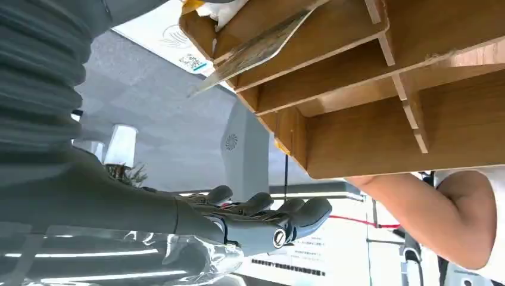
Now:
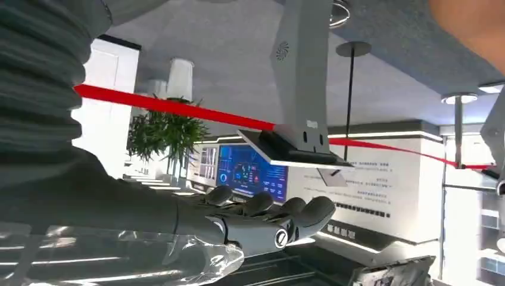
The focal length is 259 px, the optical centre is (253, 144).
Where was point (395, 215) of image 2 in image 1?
[328, 272]
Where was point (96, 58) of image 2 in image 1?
hidden
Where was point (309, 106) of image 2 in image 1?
[254, 192]
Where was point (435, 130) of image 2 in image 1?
[356, 190]
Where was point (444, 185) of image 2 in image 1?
[367, 239]
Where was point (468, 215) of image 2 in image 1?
[391, 265]
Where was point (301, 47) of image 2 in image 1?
[247, 141]
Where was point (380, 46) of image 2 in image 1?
hidden
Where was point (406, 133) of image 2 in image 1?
[333, 194]
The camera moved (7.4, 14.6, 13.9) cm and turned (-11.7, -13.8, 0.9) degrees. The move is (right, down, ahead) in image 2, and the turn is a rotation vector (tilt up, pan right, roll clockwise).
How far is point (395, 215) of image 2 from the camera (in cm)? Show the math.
Match in image 1: (328, 272)
Lens distortion: small
Corrected for the turn = (328, 272) rotated by (11.7, 13.8, -0.9) degrees = (395, 219)
Shift in y = 219 - 215 = 4 px, too small to triangulate
Estimated depth ≈ 485.0 cm
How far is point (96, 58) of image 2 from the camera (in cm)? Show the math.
Match in image 1: hidden, so can't triangulate
Estimated depth ≈ 230.2 cm
